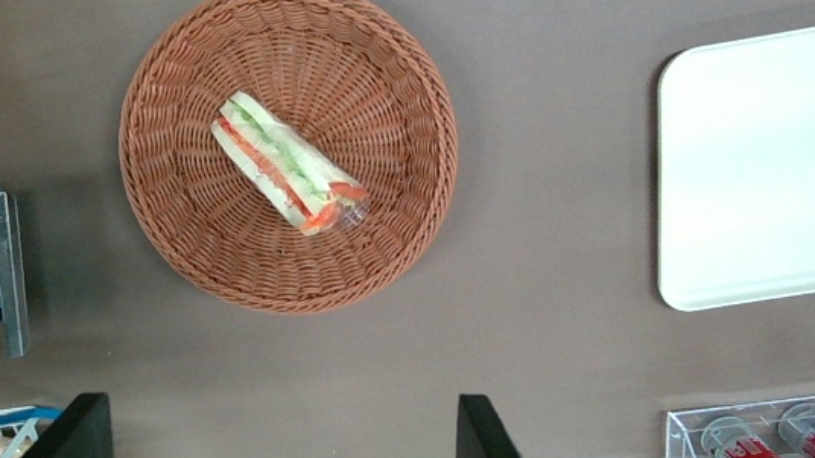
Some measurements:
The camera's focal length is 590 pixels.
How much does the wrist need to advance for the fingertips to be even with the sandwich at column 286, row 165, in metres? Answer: 0.317 metres
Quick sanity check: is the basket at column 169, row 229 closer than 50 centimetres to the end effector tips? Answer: Yes
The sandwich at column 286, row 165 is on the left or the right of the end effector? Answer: Left
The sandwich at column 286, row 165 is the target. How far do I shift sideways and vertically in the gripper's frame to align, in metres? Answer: Left by 0.023 metres, then up by 0.040 metres
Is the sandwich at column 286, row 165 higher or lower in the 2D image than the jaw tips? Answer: Higher
